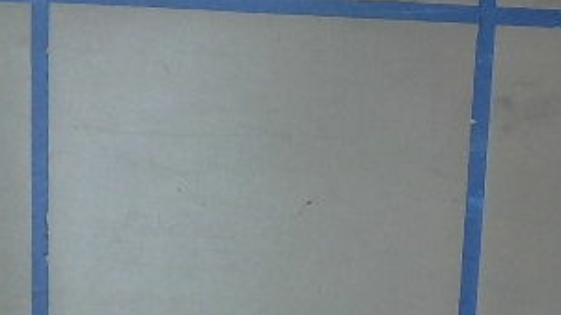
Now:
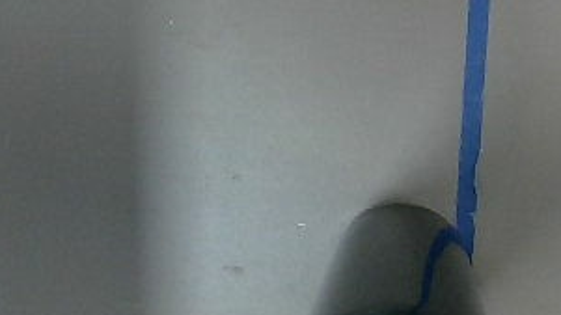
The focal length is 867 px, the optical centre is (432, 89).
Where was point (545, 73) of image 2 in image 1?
[98, 137]
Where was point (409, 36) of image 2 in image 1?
out of view
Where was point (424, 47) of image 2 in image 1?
out of view
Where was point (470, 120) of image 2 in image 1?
[38, 175]
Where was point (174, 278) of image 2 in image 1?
out of view
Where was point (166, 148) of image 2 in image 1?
out of view
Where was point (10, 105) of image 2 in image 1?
out of view
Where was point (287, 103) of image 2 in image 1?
out of view
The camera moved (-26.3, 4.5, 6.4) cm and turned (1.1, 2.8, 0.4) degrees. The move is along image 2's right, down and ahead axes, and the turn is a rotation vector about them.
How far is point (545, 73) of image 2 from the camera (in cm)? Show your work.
Match in image 1: (98, 137)
Lens distortion: small
Corrected for the turn = (98, 137) rotated by (-1.1, -2.8, -0.4) degrees = (48, 157)
Parallax in x = 48 - 545 = -497 px
Pixels from centre = 48 - 432 = -384 px
Depth = (focal length * move right - pixels from centre * move ahead) / parallax = (867 * (-26.3) - (-384) * 6.4) / (-497) = (-22802.1 - (-2457.6)) / (-497) = -20344.5 / (-497) = 40.9 cm
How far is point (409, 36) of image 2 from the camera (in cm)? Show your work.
Match in image 1: out of view, so can't triangulate
Estimated depth ≈ 40.6 cm
